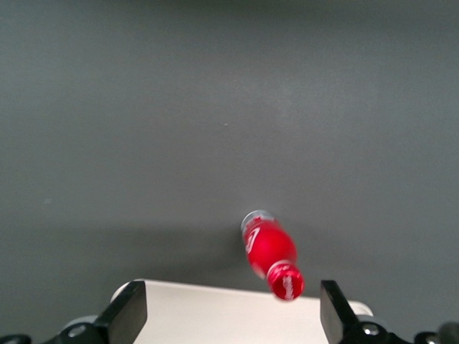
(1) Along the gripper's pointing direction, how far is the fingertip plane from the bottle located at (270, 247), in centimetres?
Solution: 12.5 cm
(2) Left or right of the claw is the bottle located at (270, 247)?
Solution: right
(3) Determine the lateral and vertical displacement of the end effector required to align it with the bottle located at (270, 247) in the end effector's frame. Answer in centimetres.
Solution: right 2.9 cm, then down 2.3 cm
